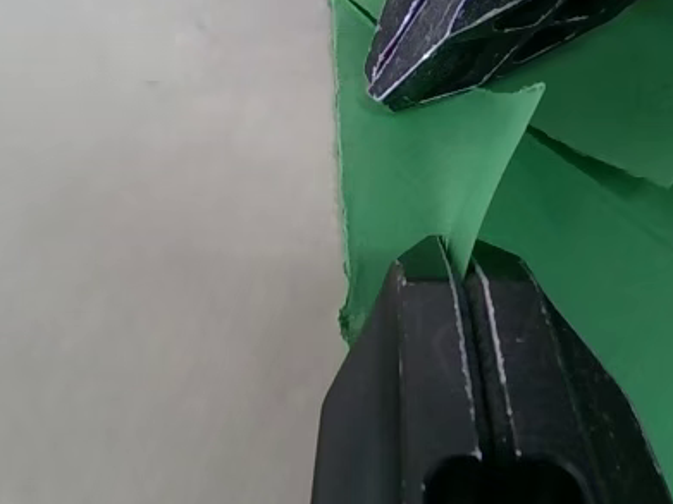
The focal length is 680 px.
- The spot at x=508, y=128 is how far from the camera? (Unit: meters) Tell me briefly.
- The distance from the camera to the spot at x=508, y=128 is 0.106 meters.
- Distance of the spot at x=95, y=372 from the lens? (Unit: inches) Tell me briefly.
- The spot at x=95, y=372 sits 4.3 inches from the camera.
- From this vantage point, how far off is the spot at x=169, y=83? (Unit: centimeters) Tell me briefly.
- From the lens, the spot at x=169, y=83 is about 13.9 centimeters away.
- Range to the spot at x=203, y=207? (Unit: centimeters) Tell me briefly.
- The spot at x=203, y=207 has a depth from the camera of 12.5 centimeters.
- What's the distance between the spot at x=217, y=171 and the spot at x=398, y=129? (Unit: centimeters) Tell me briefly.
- The real-world distance between the spot at x=217, y=171 and the spot at x=398, y=129 is approximately 3.7 centimeters.
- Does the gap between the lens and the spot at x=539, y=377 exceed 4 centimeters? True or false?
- True
